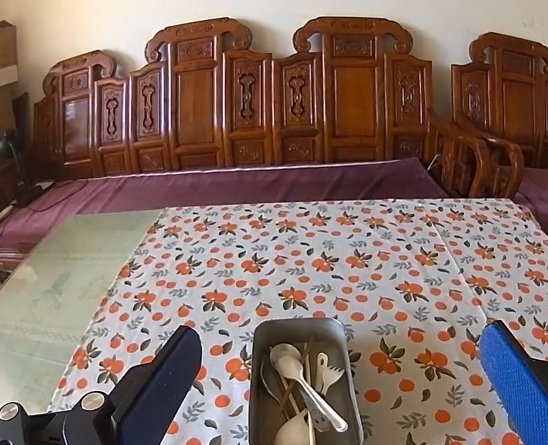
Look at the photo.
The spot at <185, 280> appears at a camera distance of 26 in.
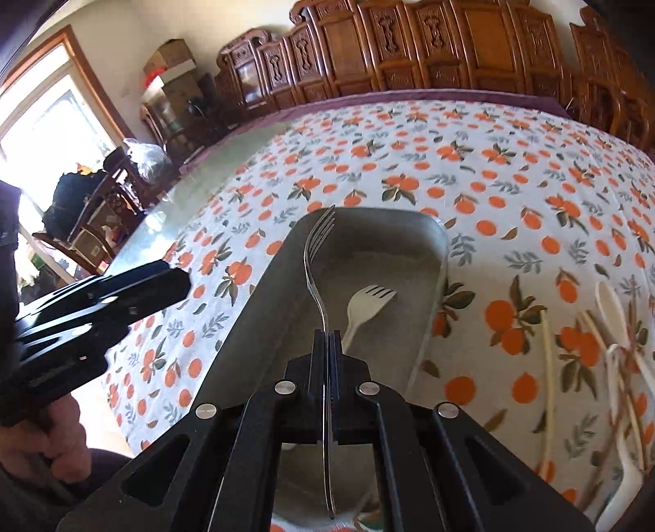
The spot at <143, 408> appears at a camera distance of 8 in.
